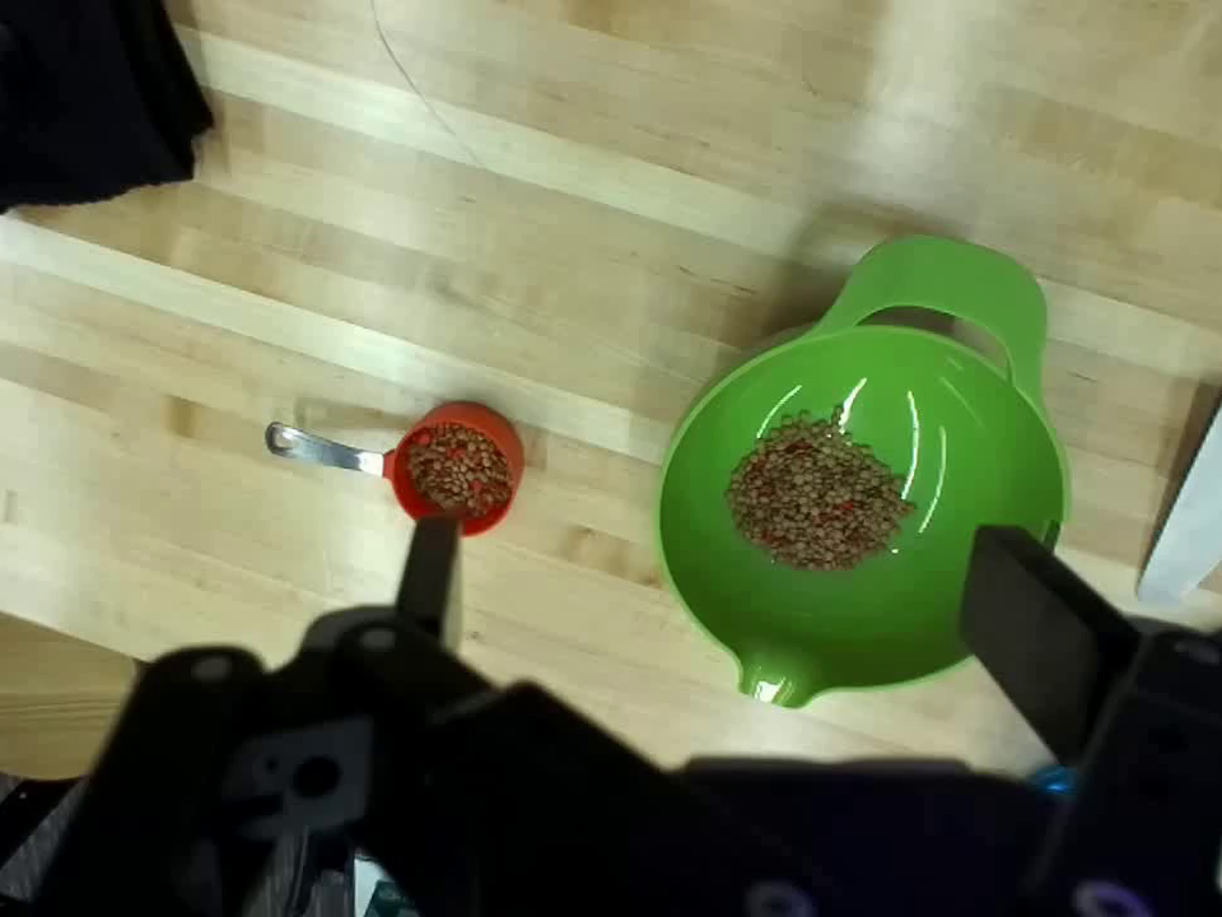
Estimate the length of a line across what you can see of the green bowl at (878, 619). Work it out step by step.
True size ≈ 20.2 cm
Edge pixels: (708, 632), (1044, 346)
Size in pixels = √((1044 − 708)² + (632 − 346)²) = 441 px
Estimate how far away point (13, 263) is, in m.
0.558
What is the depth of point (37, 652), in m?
1.026
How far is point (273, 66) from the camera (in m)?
0.493
